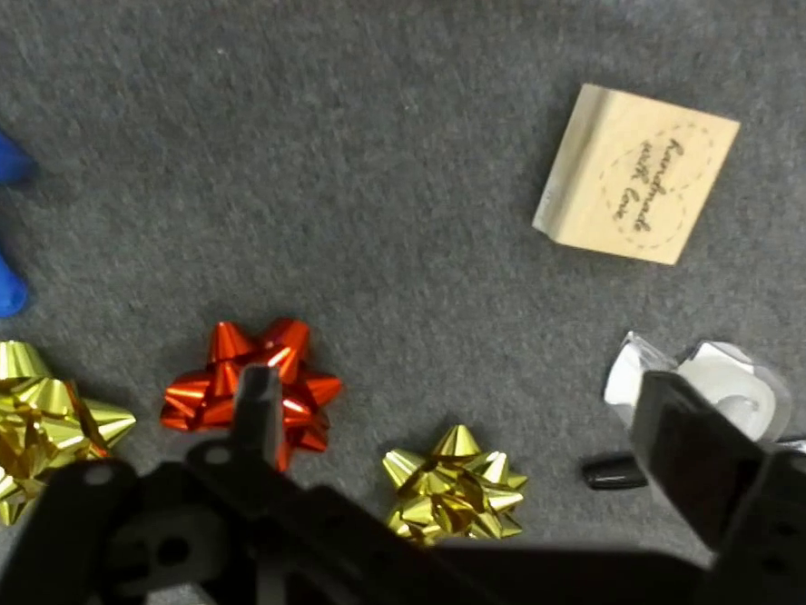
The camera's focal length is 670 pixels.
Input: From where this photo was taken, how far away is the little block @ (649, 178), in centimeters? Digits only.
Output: 22.3
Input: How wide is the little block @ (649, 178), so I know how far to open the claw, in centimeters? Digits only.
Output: 5.4
